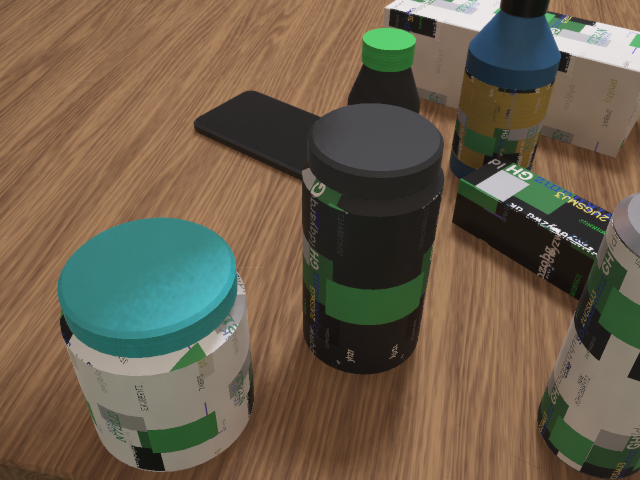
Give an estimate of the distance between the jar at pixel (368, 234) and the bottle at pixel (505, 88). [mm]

Approximately 201 millimeters.

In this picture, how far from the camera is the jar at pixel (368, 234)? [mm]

The camera is 284 millimeters from the jar at pixel (368, 234).

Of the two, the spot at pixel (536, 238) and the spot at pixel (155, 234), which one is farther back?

The spot at pixel (536, 238) is more distant.

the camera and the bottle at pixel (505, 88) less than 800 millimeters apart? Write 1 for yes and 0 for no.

1

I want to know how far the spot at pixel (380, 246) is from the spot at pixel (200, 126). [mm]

I get 286 millimeters.

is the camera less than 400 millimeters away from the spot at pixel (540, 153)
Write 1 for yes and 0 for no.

0

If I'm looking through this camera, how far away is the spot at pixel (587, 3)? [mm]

Depth: 760 millimeters.

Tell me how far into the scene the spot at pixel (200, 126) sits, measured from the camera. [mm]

Somewhere near 529 millimeters.

